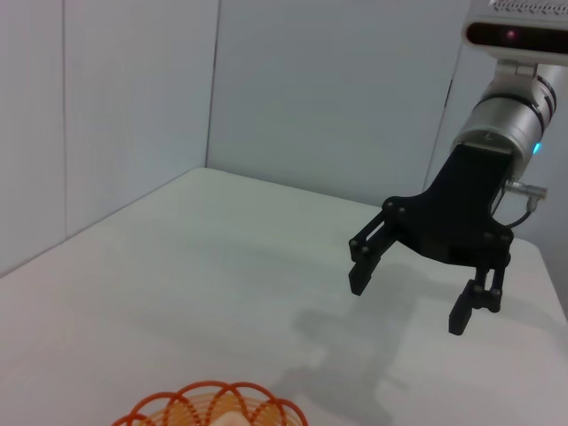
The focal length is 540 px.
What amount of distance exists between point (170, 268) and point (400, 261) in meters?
0.31

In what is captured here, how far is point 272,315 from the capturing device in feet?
1.85

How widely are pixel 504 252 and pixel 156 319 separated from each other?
12.81 inches

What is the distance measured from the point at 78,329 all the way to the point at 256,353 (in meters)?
0.16

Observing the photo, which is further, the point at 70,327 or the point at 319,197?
the point at 319,197

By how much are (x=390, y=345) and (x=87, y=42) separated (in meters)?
0.45

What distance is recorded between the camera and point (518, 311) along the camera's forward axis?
2.154ft

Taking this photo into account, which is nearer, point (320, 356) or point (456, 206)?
point (456, 206)

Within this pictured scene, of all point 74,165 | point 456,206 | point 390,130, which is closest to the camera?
point 456,206

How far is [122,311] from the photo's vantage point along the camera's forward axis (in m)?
0.53

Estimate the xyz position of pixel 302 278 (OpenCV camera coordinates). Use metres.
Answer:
(0.029, 0.076, 0.650)

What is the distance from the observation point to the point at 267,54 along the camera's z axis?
0.89 metres

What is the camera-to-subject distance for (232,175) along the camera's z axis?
0.97 meters

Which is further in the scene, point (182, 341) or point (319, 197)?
point (319, 197)

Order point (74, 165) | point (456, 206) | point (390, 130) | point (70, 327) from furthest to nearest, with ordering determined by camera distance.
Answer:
1. point (390, 130)
2. point (74, 165)
3. point (70, 327)
4. point (456, 206)

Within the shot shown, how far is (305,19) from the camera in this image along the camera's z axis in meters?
0.86

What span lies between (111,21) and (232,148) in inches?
14.93

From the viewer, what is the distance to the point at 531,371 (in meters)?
0.55

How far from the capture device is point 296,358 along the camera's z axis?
50.5 centimetres

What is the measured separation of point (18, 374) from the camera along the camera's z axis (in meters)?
0.43

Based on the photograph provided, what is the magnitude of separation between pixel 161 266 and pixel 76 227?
12.3 cm

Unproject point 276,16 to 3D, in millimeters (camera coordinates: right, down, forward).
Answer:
(-3, -319, 871)

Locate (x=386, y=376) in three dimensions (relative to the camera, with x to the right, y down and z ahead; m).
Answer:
(0.100, 0.149, 0.501)
